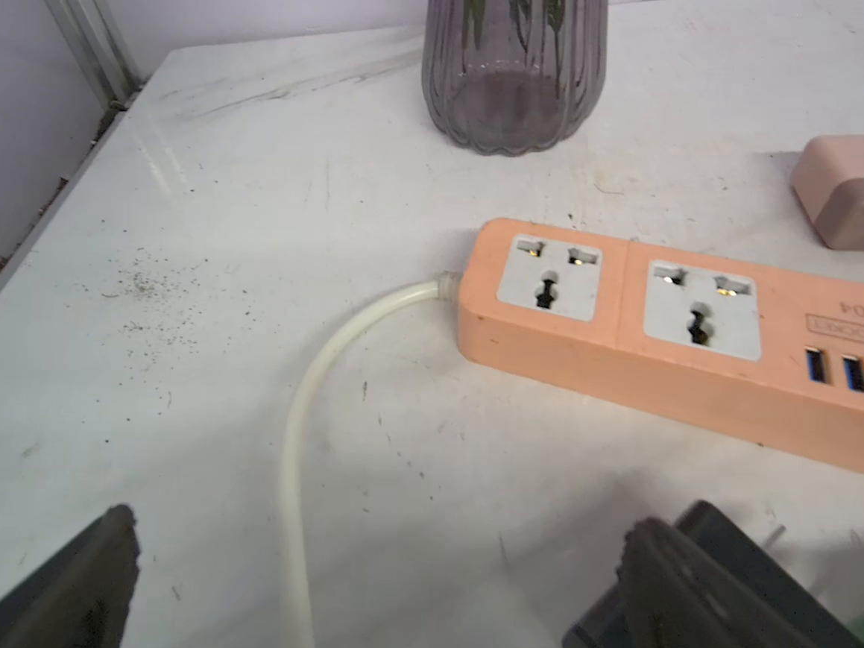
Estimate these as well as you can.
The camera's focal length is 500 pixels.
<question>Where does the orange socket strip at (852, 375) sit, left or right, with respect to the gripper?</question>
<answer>right</answer>
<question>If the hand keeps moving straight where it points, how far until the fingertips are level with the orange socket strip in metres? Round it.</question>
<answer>0.06</answer>
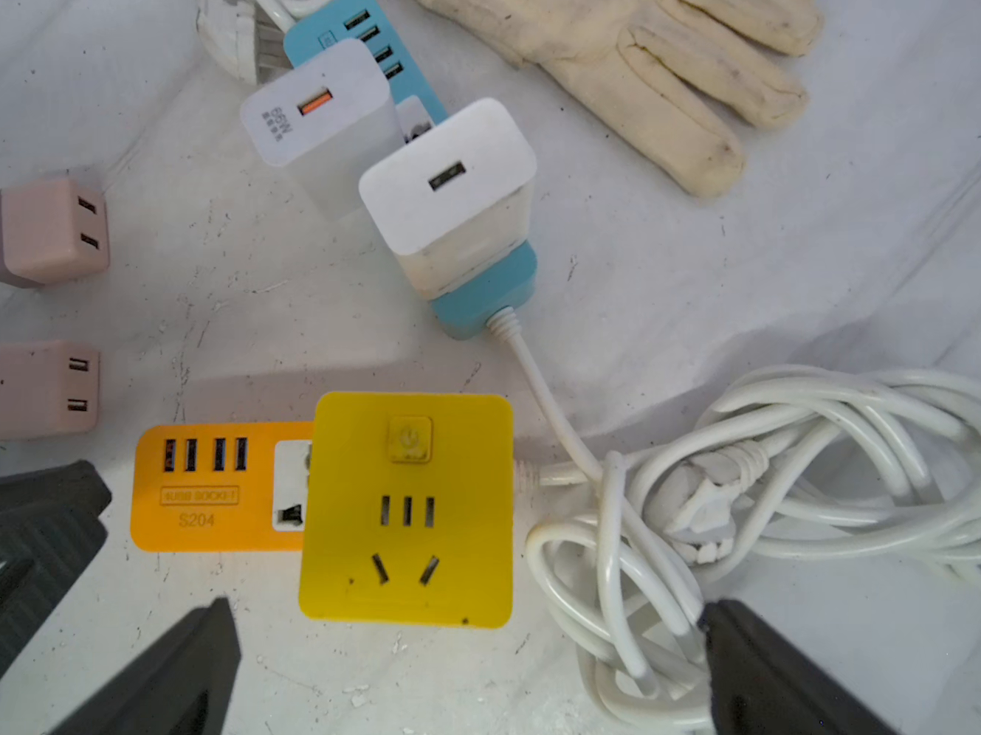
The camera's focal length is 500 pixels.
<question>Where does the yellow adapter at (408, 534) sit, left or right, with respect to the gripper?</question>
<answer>left</answer>
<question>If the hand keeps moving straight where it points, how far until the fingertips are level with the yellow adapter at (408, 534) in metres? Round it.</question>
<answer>0.04</answer>
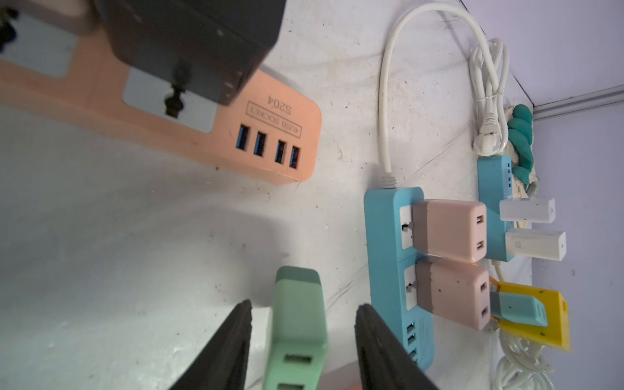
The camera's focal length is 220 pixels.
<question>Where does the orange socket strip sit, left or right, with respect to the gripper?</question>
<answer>left</answer>
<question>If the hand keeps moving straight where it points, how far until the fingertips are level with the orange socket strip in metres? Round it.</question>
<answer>0.02</answer>
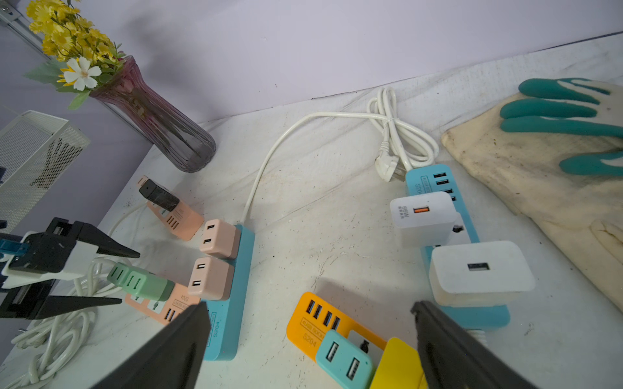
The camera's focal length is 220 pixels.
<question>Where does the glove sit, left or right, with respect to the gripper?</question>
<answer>right</answer>
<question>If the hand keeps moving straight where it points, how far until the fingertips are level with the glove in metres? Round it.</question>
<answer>0.19</answer>
